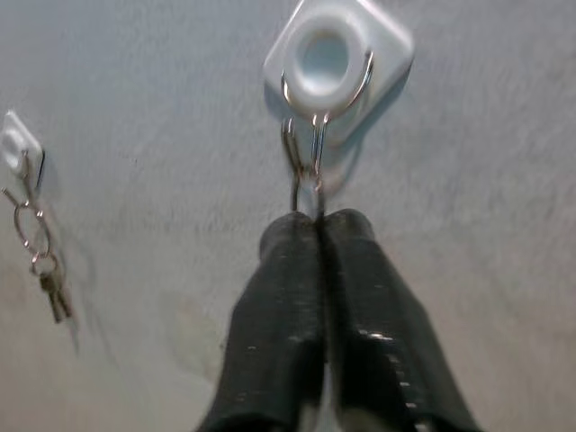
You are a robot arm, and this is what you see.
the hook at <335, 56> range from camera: 12 cm.
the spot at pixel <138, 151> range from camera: 19 cm.
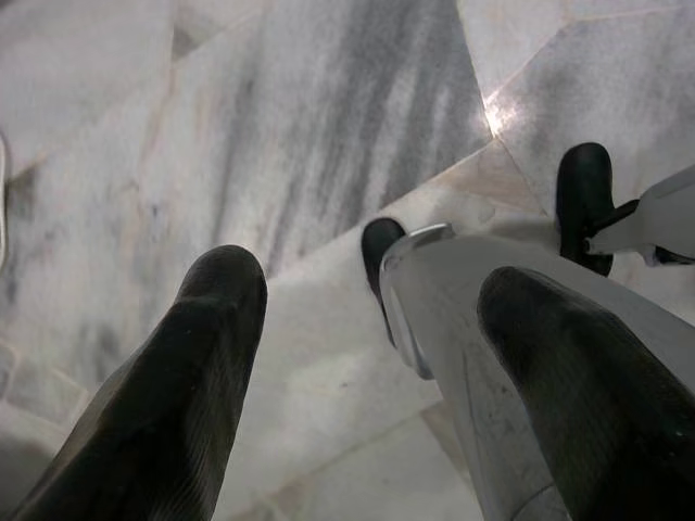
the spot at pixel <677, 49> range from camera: 59 cm.
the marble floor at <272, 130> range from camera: 62 cm.
